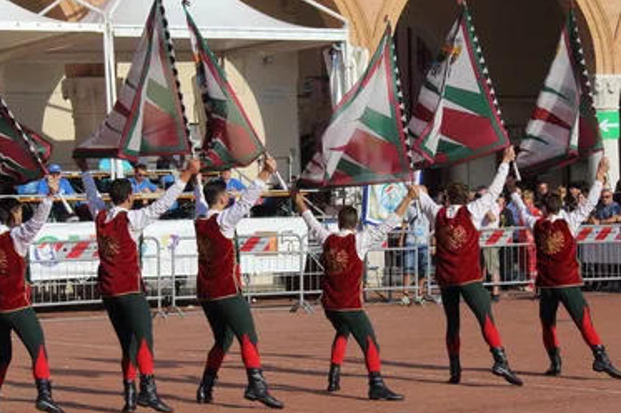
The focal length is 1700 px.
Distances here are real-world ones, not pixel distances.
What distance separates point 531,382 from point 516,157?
2.15 metres

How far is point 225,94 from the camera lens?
1661cm

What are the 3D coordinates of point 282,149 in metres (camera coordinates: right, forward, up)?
(-0.51, 30.52, 1.03)

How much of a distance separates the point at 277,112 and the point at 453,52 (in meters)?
15.0

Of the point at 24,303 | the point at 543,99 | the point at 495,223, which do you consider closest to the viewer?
the point at 24,303

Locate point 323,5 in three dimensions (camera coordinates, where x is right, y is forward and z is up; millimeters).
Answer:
(212, 27078, 3190)

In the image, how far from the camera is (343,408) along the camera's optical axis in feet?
42.2

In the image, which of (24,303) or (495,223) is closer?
(24,303)

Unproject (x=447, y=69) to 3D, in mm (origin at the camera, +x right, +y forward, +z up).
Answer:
(1245, 15496, 1253)

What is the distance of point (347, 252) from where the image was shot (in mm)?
13192

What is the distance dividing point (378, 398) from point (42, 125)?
16.4m

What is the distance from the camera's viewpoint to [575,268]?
564 inches

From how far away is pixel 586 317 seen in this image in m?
14.2

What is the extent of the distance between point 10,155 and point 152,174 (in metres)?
10.6

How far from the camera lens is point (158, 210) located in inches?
485

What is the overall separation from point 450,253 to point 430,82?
2224mm

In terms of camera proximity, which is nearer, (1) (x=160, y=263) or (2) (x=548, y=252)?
(2) (x=548, y=252)

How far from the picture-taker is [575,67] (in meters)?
15.5

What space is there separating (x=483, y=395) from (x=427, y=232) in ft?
33.6

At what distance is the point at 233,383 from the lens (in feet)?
48.2

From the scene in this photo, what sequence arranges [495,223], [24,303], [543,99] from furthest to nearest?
1. [495,223]
2. [543,99]
3. [24,303]

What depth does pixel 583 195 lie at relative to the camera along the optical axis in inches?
1004

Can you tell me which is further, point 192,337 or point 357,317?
point 192,337
